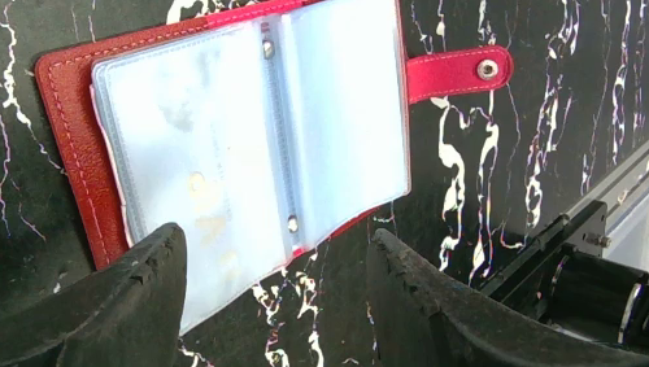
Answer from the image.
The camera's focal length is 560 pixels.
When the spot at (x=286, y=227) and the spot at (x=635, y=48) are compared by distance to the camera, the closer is the spot at (x=286, y=227).
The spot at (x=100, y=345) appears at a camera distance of 7.7 cm.
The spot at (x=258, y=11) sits 19.5 cm from the camera.
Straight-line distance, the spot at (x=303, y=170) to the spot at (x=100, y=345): 14.7 cm.
